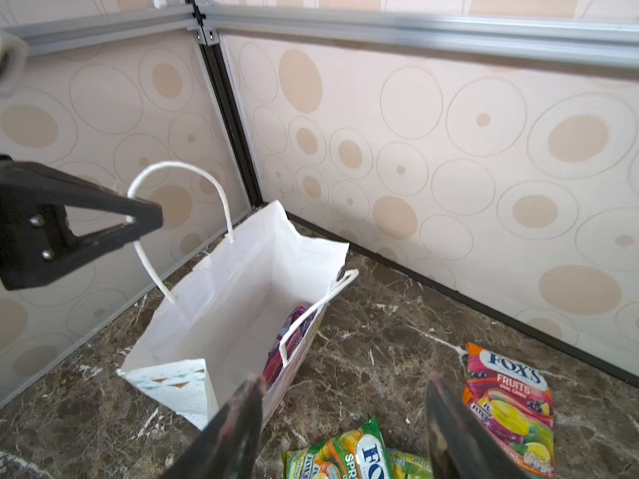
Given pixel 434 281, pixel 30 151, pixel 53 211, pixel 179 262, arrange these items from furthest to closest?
pixel 179 262, pixel 434 281, pixel 30 151, pixel 53 211

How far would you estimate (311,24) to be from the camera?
0.41m

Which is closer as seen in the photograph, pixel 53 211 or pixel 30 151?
pixel 53 211

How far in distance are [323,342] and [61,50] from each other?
598 mm

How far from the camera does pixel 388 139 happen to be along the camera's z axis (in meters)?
0.47

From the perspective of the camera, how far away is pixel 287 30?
0.43m

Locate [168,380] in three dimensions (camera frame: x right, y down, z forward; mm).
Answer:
(-121, 107, 231)

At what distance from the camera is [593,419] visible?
0.37 meters

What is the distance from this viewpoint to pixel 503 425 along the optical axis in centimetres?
35.5

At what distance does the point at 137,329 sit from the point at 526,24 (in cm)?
74.8

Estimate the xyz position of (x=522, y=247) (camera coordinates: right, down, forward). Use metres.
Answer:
(0.349, 0.013, 0.430)

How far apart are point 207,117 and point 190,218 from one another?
235mm

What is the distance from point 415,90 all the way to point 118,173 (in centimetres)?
56.4

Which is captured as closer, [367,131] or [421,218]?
[367,131]

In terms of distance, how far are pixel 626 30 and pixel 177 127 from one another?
70.5cm

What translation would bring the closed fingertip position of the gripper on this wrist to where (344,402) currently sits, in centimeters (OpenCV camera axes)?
(3.5, 19.6, 33.5)

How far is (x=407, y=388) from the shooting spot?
432 mm

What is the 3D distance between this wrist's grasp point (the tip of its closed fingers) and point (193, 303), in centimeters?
21.7

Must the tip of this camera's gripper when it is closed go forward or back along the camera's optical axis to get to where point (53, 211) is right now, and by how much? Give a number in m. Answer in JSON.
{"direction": "forward", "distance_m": 0.094}

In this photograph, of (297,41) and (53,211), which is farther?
(297,41)

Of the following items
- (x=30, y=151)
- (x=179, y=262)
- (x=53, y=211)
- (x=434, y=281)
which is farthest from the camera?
(x=179, y=262)

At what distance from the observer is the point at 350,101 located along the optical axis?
47.6cm

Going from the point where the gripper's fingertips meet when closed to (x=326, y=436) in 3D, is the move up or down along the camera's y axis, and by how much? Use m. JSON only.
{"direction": "down", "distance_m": 0.226}

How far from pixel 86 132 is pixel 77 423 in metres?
0.44

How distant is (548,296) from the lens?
17.61 inches

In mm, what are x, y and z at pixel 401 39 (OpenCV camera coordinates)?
(108, -244, 339)

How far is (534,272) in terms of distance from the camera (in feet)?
1.44
